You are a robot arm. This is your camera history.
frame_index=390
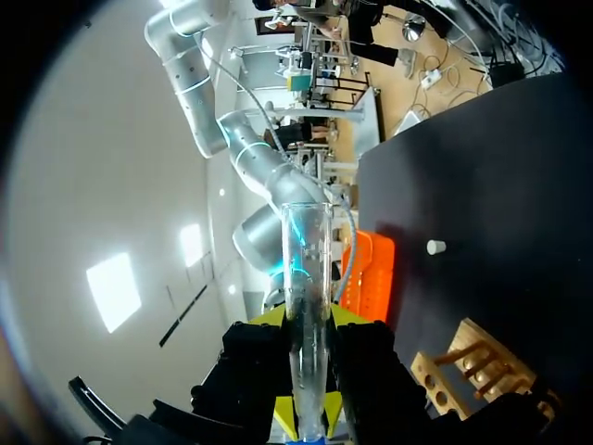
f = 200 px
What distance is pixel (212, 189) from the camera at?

3.57 meters

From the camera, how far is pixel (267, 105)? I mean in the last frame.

1.74 meters

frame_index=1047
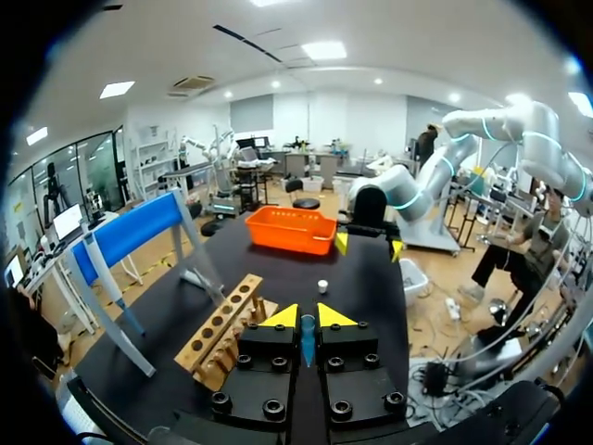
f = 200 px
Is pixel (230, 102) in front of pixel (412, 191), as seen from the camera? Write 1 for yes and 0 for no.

0

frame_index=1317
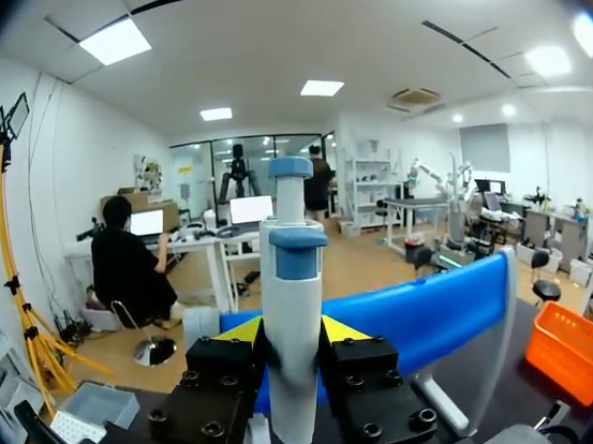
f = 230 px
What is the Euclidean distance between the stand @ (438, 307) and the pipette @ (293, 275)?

0.12 meters

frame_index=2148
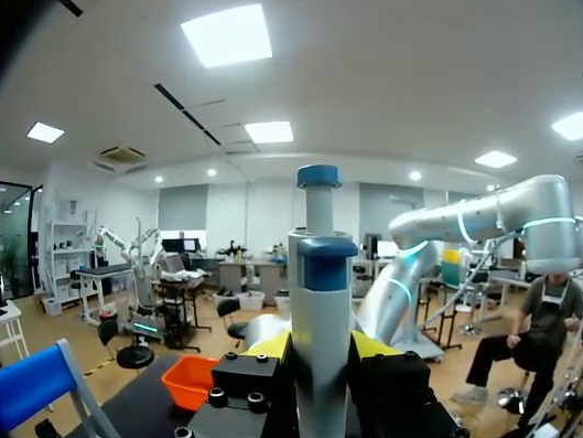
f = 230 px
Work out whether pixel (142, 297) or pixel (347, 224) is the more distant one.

Pixel (347, 224)

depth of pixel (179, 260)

2.59 meters

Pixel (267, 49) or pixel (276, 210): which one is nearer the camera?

Pixel (267, 49)

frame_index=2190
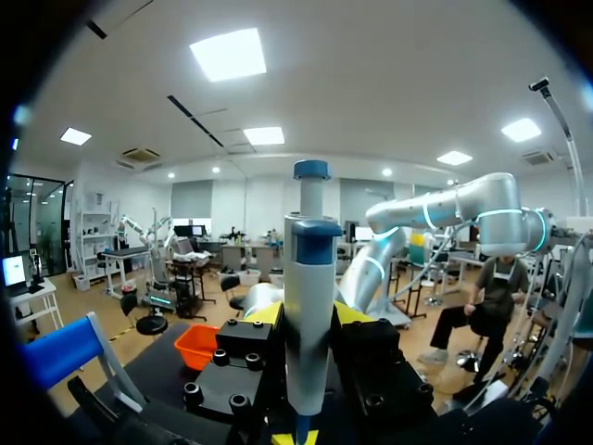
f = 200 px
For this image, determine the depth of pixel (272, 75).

1.47 meters

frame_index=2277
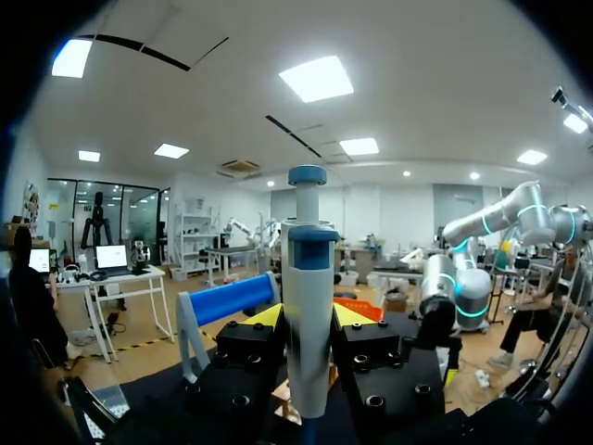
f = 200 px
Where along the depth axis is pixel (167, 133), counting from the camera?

2.25 meters

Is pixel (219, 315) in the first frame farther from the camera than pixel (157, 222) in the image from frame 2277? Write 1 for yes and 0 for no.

0

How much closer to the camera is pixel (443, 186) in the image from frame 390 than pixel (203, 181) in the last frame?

4.39 meters

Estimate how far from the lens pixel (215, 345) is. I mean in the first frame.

3.14 meters

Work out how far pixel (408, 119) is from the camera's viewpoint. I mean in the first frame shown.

0.98 meters

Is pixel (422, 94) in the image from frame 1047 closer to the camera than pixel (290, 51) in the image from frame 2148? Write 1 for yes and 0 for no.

0

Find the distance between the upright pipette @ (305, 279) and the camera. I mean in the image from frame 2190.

0.09 meters

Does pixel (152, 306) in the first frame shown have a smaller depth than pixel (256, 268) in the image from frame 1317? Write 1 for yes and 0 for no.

1

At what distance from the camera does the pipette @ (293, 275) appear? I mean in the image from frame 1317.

0.09 meters

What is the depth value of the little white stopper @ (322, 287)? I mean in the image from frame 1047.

0.46 meters

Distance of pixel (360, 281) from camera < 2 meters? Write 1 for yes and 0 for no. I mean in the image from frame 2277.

0

